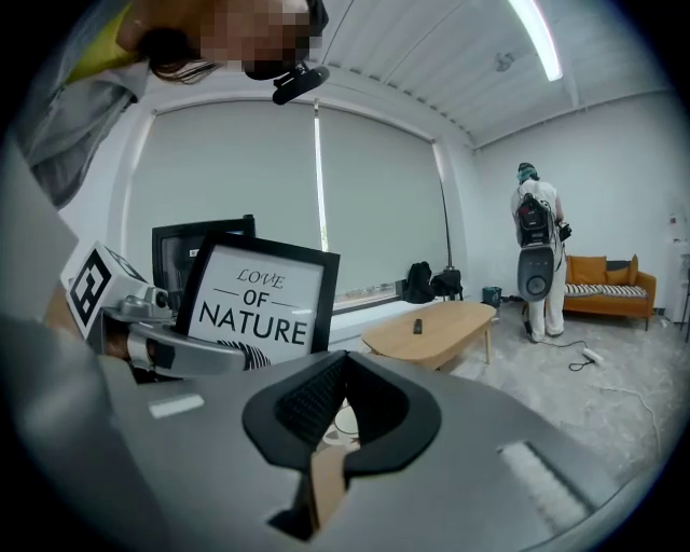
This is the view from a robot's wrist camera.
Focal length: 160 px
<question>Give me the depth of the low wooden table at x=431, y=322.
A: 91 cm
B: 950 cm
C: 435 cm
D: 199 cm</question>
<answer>A</answer>
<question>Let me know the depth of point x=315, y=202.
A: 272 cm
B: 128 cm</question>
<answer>B</answer>
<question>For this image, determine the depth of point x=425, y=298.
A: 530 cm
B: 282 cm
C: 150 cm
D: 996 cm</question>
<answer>C</answer>
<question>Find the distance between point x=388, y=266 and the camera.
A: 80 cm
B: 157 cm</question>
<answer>B</answer>
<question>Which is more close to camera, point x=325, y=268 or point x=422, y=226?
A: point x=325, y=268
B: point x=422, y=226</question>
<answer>A</answer>
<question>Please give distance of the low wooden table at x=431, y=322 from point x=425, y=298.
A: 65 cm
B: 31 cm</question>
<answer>A</answer>
